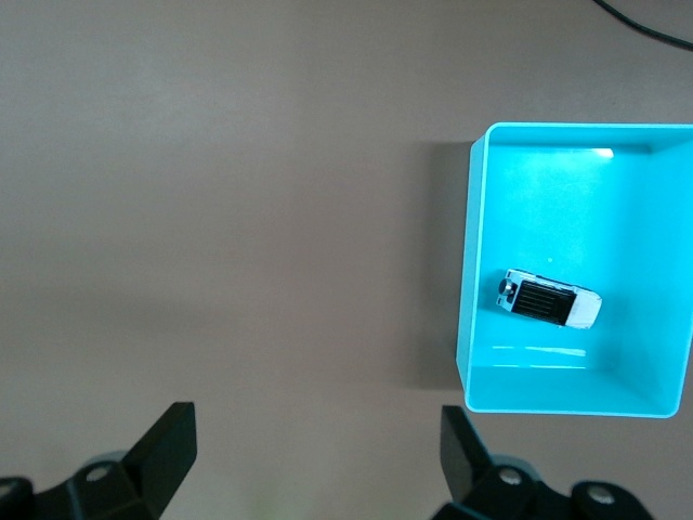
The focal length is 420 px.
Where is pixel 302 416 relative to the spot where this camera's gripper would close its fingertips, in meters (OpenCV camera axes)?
(-0.054, 0.155, 0.417)

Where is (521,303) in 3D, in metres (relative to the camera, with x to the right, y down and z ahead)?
(0.199, 0.049, 0.482)

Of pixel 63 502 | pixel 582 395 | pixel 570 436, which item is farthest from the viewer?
pixel 570 436

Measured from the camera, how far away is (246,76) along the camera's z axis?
0.50 m

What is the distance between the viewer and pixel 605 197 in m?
0.51

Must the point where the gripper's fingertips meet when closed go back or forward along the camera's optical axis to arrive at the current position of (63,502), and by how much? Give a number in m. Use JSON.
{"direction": "back", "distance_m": 0.064}

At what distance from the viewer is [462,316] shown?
0.51m

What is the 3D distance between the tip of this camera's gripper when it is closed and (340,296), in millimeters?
383

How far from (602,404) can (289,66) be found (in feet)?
1.72

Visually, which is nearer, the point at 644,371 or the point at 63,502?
the point at 63,502

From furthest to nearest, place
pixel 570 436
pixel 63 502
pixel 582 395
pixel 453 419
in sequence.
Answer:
1. pixel 570 436
2. pixel 582 395
3. pixel 453 419
4. pixel 63 502

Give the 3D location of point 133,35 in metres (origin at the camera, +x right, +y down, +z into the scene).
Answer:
(-0.260, -0.273, 0.500)

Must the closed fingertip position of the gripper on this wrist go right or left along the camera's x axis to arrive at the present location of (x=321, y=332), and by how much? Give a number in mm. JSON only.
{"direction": "left", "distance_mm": 26}

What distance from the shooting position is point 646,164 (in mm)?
505

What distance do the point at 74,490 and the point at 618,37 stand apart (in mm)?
621

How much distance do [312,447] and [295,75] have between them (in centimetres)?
49.5

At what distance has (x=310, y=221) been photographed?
0.53m

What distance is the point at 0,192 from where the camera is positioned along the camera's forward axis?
541mm

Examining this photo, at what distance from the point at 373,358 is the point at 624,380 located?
1.016ft

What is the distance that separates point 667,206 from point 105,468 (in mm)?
573

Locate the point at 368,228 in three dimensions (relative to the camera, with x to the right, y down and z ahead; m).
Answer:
(0.025, -0.042, 0.530)

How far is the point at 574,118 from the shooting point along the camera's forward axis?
0.50m

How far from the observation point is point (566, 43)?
0.48 m

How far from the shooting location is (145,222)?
54.1 cm

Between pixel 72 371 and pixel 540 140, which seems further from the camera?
pixel 72 371

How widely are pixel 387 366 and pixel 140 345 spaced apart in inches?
13.34

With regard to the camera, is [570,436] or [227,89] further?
[570,436]
